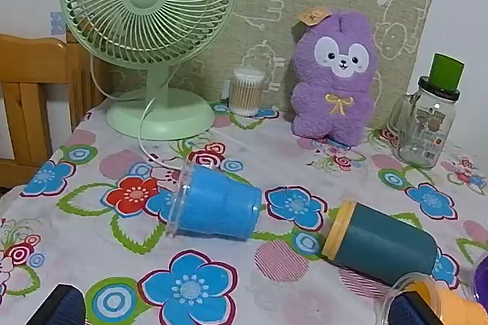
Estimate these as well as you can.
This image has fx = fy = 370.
Input: Reading this image like a line of English text, which would you reach first, the green lid or the blue cup?
Output: the blue cup
Input: If the purple plush toy is struck on the side facing toward the cotton-swab jar, which way does it get knocked from the camera's view, left or right?
Output: right
Input: If you read the image row by row starting at the bottom edge, which of the purple plush toy or the blue cup comes up first?
Output: the blue cup
Input: Lowering the maximum range of a depth filter until one of the cotton-swab jar or the blue cup is dropped, which goes first?
Output: the cotton-swab jar
Input: If motion from the green lid's position to the blue cup's position continued one more equal step, would it end up to the left or right of the blue cup?
Output: left
Input: If this photo were flipped left to right, would the cotton-swab jar appear to the left or right of the purple plush toy?
Output: right
